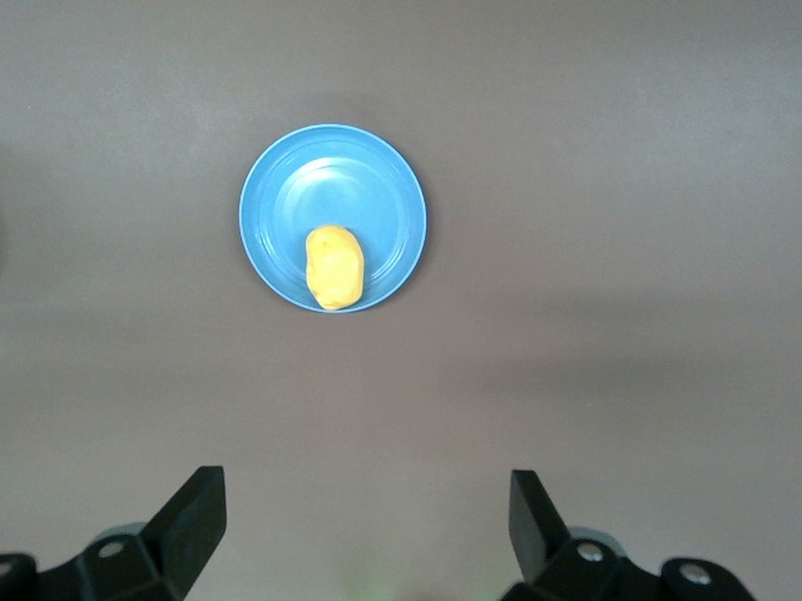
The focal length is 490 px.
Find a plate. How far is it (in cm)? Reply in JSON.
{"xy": [332, 174], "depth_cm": 52.5}
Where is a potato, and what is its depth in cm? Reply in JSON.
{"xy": [335, 259], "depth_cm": 49.4}
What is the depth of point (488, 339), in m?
0.570
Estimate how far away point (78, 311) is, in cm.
56.4
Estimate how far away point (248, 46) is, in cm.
50.3
